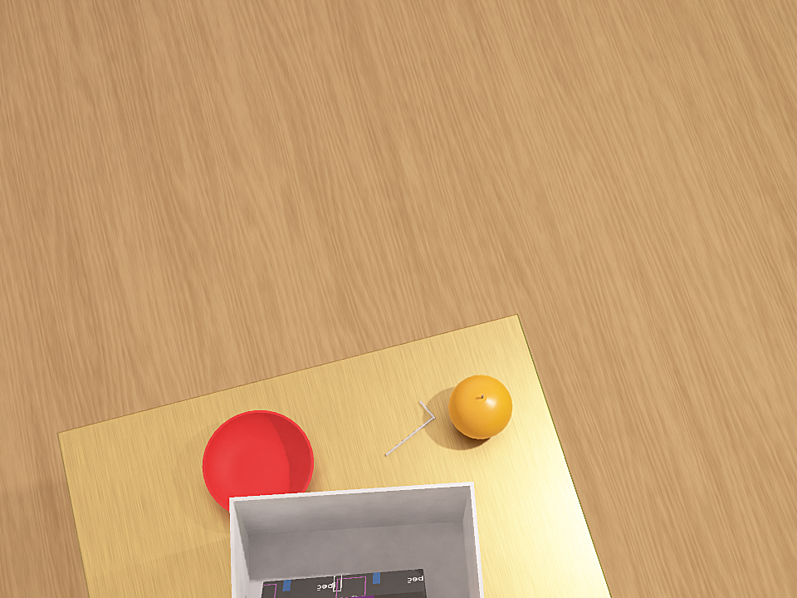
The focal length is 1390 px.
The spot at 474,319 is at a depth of 2.7 m.
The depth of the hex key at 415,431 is 1.7 m.
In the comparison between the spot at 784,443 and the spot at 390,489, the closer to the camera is the spot at 390,489.
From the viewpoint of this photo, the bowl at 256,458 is 1.7 m away.
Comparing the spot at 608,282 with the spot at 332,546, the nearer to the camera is the spot at 332,546.
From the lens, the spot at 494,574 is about 1.6 m away.
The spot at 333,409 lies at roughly 1.7 m from the camera.
